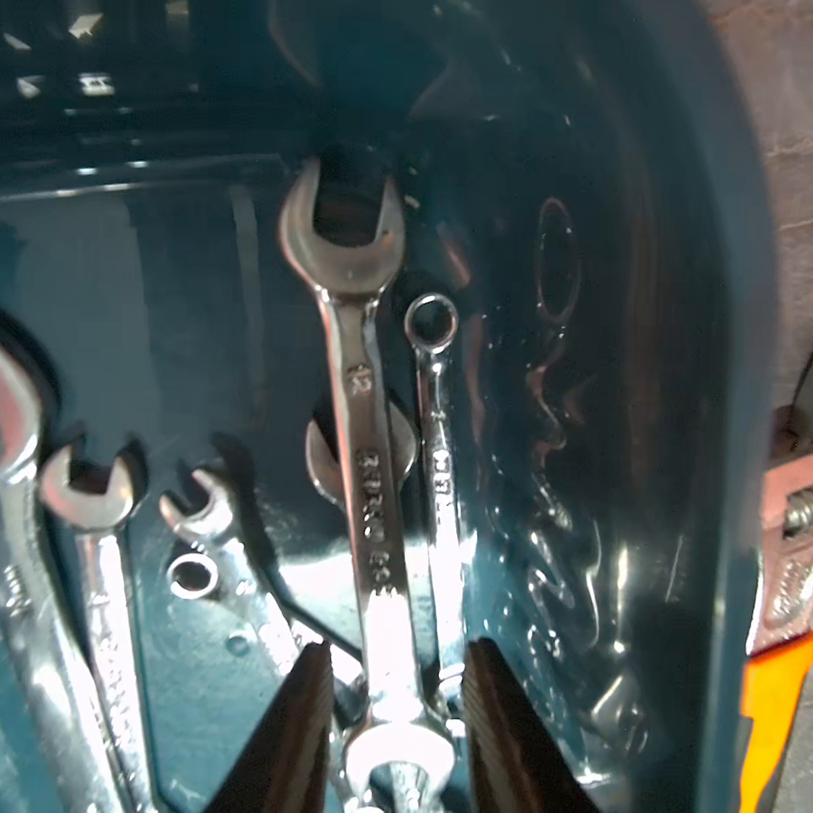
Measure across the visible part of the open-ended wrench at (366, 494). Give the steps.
Actual size ≈ 12.3 cm
Edges: (342, 245), (392, 763)
Apparent size = √((392 − 342)² + (763 − 245)²) = 520 px
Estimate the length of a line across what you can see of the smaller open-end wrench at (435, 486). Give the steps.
Actual size ≈ 10.3 cm
Edges: (429, 293), (443, 695)
Apparent size = √((443 − 429)² + (695 − 293)²) = 402 px
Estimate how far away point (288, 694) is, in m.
0.077
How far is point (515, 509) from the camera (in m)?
0.108
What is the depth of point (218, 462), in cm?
10.8
